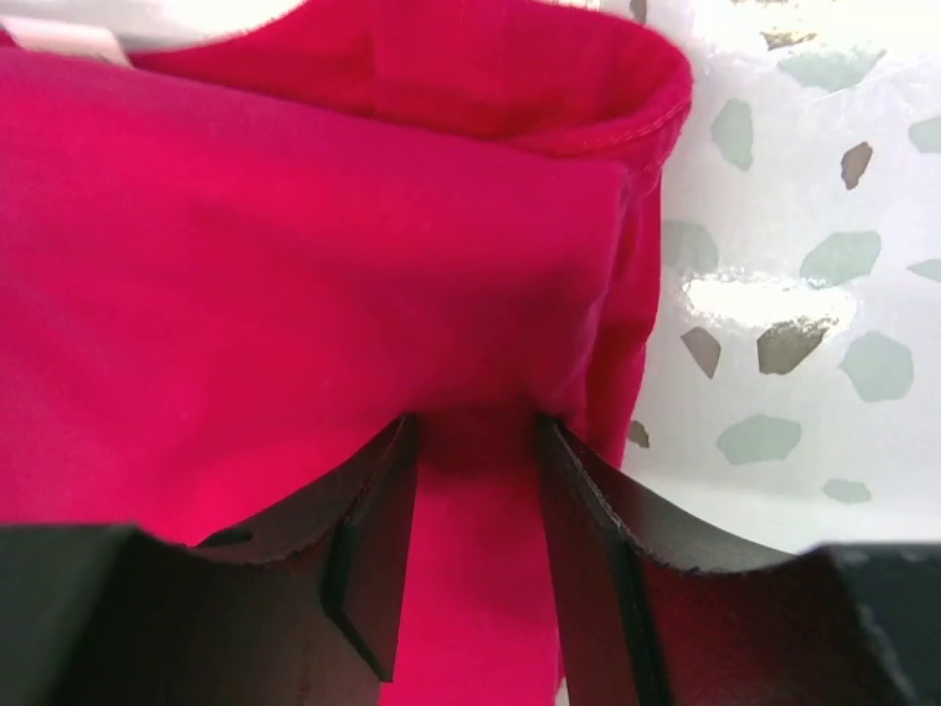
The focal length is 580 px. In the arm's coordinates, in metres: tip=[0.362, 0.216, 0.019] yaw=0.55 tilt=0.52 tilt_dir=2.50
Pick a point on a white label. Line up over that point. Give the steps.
White label: pixel (40, 36)
Spot straight below the gripper: (476, 431)
Error right in the image ~ -0.105 m
Error up in the image ~ 0.093 m
Image right, in the arm's axes = (cos(yaw), sin(yaw)) = (cos(0.55), sin(0.55)) = (0.853, 0.523)
Image up, in the arm's axes = (-sin(yaw), cos(yaw)) = (-0.523, 0.853)
Move = error right * image right + error up * image up = -0.105 * (0.853, 0.523) + 0.093 * (-0.523, 0.853) = (-0.138, 0.024) m
New position = tip + move = (0.362, 0.216) + (-0.138, 0.024) = (0.224, 0.240) m
Length of the move = sqrt((-0.138)**2 + 0.024**2) = 0.140 m
Lined up to begin with (within 0.02 m)? 0.140 >= 0.02, so no
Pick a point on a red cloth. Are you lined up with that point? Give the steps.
Red cloth: pixel (246, 275)
Spot straight below the gripper: (476, 431)
Error right in the image ~ -0.053 m
Error up in the image ~ 0.040 m
Image right, in the arm's axes = (cos(yaw), sin(yaw)) = (cos(0.55), sin(0.55)) = (0.853, 0.523)
Image up, in the arm's axes = (-sin(yaw), cos(yaw)) = (-0.523, 0.853)
Move = error right * image right + error up * image up = -0.053 * (0.853, 0.523) + 0.040 * (-0.523, 0.853) = (-0.066, 0.006) m
New position = tip + move = (0.362, 0.216) + (-0.066, 0.006) = (0.296, 0.222) m
Length of the move = sqrt((-0.066)**2 + 0.006**2) = 0.066 m
Lined up (within 0.02 m)? 0.066 >= 0.02, so no
